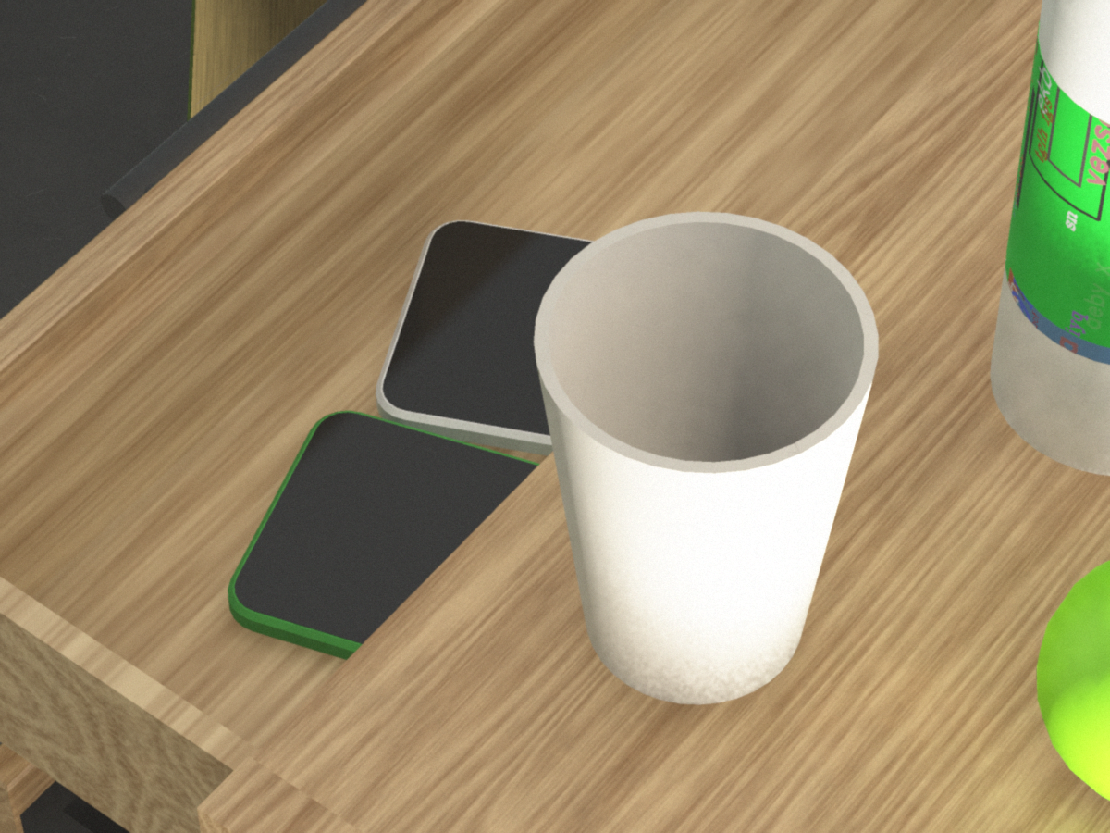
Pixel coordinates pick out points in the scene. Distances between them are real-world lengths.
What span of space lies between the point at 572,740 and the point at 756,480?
0.10 m

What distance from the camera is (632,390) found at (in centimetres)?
77.2

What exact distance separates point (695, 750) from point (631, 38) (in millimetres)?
342

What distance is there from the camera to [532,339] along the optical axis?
3.184 ft

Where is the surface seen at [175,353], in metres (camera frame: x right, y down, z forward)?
(-0.102, -0.017, 0.924)

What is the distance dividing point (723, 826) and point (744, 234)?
0.429 ft

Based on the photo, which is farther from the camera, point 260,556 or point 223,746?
point 260,556

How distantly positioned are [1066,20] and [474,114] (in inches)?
11.72

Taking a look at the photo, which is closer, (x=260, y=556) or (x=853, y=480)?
(x=853, y=480)

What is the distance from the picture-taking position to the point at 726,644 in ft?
2.49

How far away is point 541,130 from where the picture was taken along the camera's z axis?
1033mm

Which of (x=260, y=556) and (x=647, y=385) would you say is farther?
(x=260, y=556)

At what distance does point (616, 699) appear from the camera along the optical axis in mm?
783

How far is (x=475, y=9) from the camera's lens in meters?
0.97

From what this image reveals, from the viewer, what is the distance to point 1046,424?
819 mm

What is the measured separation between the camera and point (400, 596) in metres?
0.91

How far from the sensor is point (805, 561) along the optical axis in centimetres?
74.8

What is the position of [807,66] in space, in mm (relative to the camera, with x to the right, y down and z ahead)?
(77, -107, 1050)

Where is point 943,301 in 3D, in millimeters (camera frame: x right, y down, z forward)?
(97, -29, 859)

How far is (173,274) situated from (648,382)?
0.613 feet

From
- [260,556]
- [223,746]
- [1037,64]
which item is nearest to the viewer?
[1037,64]

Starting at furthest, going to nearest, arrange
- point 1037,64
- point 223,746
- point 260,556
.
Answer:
point 260,556 → point 223,746 → point 1037,64

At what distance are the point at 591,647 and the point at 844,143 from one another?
0.929 feet
